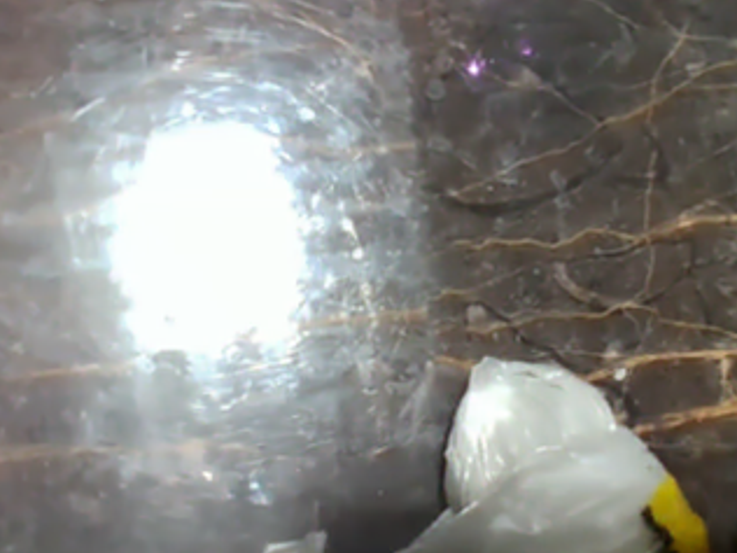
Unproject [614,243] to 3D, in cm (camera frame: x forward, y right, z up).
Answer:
(26.0, 6.0, 0.8)

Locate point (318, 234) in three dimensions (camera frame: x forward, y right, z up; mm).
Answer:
(254, -12, 10)

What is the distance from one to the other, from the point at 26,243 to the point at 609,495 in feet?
0.486

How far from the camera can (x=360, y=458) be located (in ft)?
0.820

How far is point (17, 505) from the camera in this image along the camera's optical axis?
242mm

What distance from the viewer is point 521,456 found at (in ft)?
0.619

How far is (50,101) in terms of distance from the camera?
9.93 inches

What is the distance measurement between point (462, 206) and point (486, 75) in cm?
3.3

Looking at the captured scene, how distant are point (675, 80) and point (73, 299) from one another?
15.6 centimetres

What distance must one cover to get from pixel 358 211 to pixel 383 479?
0.212ft

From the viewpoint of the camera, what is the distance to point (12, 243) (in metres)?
0.248

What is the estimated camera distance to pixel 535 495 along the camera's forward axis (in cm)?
17.6

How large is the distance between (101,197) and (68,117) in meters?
0.021

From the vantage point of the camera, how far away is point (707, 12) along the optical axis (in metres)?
0.269

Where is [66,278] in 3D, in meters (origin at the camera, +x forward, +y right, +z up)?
(0.248, -0.072, -0.001)

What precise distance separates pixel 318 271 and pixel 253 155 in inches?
1.27

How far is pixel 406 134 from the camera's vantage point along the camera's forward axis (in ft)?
0.849

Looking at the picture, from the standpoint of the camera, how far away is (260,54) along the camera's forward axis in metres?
0.258
